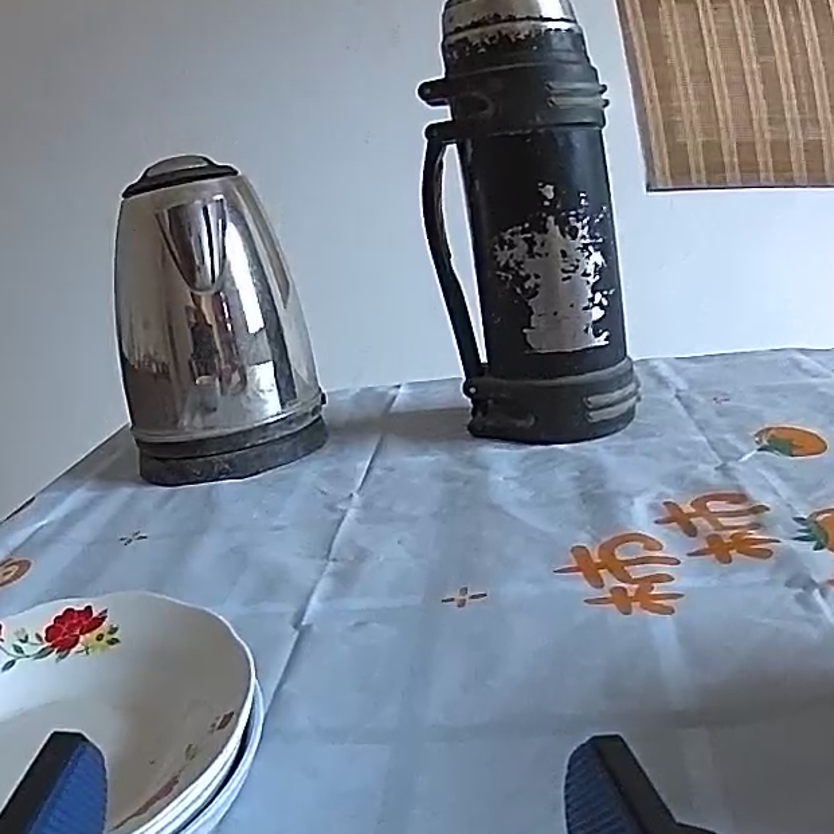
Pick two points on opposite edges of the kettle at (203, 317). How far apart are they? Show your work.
True size ≈ 14.6 cm
Edges: (117, 334), (297, 300)
Size in the image = √((297 - 117)² + (334 - 300)²) = 183 px
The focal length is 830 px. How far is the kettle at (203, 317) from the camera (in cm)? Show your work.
Depth = focal length × true size / size in the image = 830 × 14.6 / 183 = 66.2 cm
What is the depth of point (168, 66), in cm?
172.6
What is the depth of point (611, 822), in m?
0.098
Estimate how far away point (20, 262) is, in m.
2.019
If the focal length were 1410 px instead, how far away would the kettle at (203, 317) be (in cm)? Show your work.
Depth = focal length × true size / size in the image = 1410 × 14.6 / 183 = 112.5 cm
